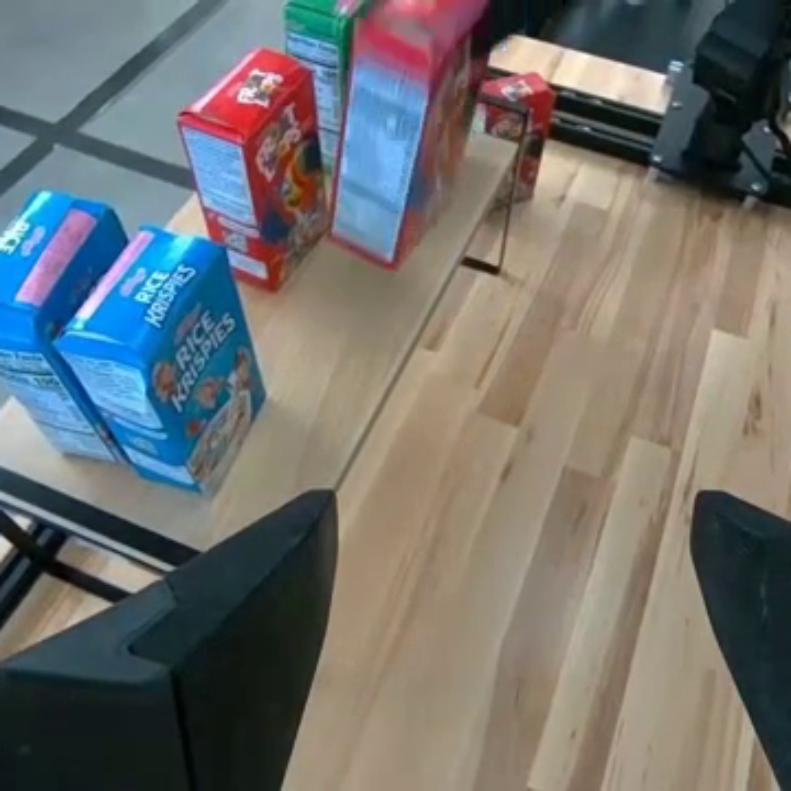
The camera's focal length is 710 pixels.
Is the green cereal box @ x=330, y=56 leftwards compared to the claw? Return a boolean.
Answer:
True
Is the blue rectangular cardboard cereal box @ x=154, y=343 leftwards compared to the claw? Return a boolean.
Answer:
True
Is the red box @ x=247, y=128 leftwards compared to the claw? Return a boolean.
Answer:
True
After going 40 cm forward, am I still short of the red box @ x=247, y=128? Return a boolean.
Answer:
False
Project the fingertip-to-green cereal box @ x=330, y=56 vector onto the approach axis: how long is it (centimetres)?
Answer:
39.7
